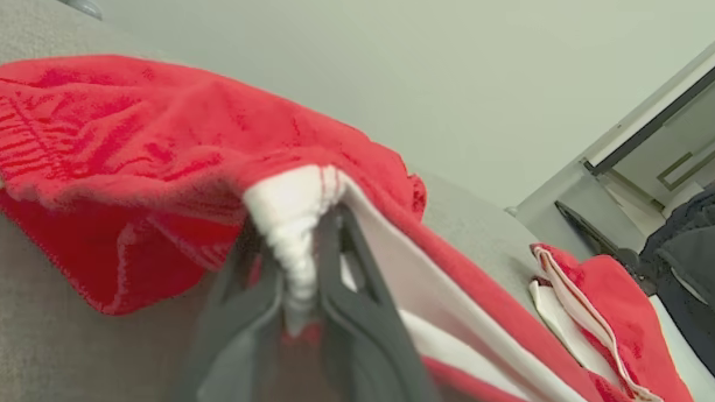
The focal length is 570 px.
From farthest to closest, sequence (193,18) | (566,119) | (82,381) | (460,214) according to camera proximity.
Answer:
(566,119) → (193,18) → (460,214) → (82,381)

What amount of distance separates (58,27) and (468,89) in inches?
29.06

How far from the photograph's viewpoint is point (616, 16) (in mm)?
946

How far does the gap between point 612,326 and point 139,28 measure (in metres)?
0.583

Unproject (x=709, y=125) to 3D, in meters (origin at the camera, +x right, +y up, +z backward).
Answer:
(2.349, 0.513, -4.120)

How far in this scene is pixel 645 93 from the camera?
1.090 m

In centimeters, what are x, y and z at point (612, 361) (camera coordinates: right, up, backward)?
(19.2, -12.2, -46.2)

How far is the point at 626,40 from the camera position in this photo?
0.989 metres

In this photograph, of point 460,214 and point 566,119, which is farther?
point 566,119

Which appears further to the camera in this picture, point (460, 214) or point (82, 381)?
point (460, 214)

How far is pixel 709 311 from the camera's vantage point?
67.93 inches

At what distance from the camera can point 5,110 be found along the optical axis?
0.532 feet

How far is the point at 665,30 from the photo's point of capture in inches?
39.40

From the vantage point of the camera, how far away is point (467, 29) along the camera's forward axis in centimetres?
85.1

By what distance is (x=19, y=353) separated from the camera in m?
0.155

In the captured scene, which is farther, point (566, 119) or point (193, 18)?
point (566, 119)

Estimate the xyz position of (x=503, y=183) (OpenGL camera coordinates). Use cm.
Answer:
(28.3, 3.5, -117.6)

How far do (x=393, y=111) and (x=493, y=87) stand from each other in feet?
0.579

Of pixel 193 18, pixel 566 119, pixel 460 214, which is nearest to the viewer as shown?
pixel 460 214

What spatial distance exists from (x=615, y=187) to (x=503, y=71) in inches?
146.69

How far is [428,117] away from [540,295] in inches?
20.16

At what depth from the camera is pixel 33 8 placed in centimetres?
28.9

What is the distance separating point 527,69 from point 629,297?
1.721 ft
